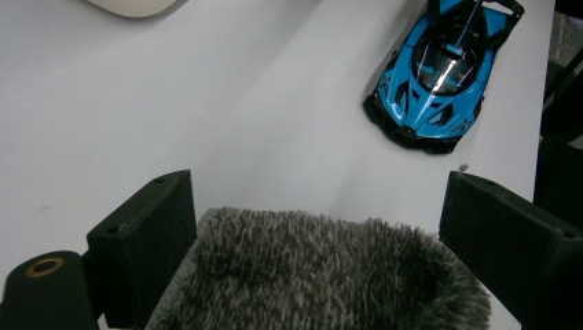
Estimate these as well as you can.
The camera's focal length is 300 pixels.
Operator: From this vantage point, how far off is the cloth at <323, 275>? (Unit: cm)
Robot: 10.6
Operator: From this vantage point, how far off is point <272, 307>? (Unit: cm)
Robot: 10.1
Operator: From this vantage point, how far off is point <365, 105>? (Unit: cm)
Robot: 21.0
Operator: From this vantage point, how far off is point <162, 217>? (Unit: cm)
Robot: 7.5
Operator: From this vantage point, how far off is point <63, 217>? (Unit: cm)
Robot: 16.0
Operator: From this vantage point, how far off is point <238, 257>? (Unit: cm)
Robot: 11.7
